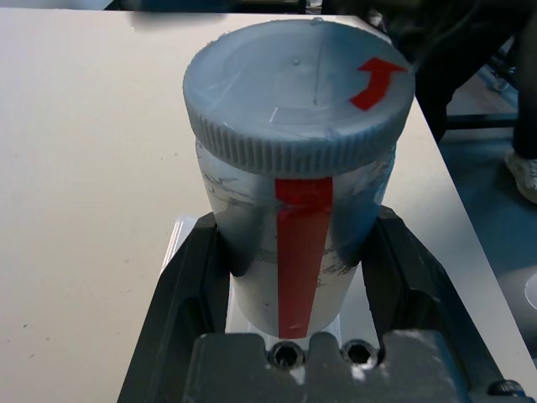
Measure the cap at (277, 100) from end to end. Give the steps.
Physical span ≈ 5.1 cm
Opposite edges: (187, 107), (412, 90)
Span in pixels = √((412 − 187)² + (107 − 90)²) = 226 px
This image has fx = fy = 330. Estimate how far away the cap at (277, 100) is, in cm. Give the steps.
Distance from the camera = focal length × physical span / span in pixels = 330 × 5.1 / 226 = 7.4 cm
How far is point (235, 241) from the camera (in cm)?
10.2
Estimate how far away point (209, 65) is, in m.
0.08
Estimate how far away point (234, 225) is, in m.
0.10
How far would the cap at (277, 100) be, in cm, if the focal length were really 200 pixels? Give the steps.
Distance from the camera = focal length × physical span / span in pixels = 200 × 5.1 / 226 = 4.5 cm
